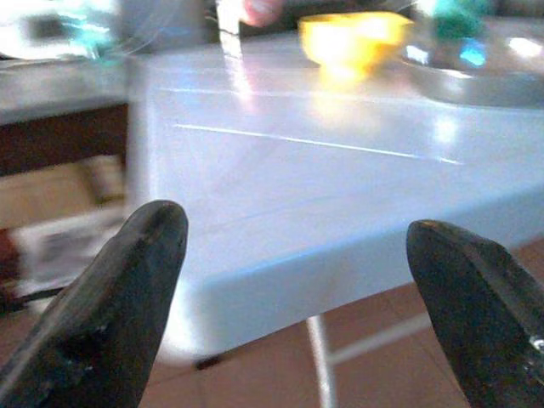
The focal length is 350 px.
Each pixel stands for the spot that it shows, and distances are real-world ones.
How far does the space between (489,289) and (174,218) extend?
0.074 metres

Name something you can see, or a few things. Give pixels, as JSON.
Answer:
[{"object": "yellow bowl", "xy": [353, 37]}]

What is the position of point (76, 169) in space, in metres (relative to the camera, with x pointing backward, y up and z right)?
(-0.885, 0.088, -0.512)

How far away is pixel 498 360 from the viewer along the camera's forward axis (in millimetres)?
64

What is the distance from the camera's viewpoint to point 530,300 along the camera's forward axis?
6.1 cm

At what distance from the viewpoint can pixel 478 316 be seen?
6.9cm

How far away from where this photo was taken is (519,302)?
0.061 m

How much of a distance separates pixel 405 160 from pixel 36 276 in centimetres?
96.4

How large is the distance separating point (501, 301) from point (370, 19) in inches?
15.52

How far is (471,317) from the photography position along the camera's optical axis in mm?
71

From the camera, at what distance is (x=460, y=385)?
76 mm

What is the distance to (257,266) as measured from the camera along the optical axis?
14.5 centimetres

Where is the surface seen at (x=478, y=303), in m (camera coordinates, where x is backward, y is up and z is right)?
(-0.069, -0.020, 0.041)

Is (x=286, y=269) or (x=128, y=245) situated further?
(x=286, y=269)

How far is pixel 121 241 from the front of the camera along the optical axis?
74 millimetres

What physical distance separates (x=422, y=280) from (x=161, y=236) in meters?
0.069

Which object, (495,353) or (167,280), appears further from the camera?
(167,280)

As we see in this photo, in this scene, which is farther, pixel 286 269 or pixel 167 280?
pixel 286 269
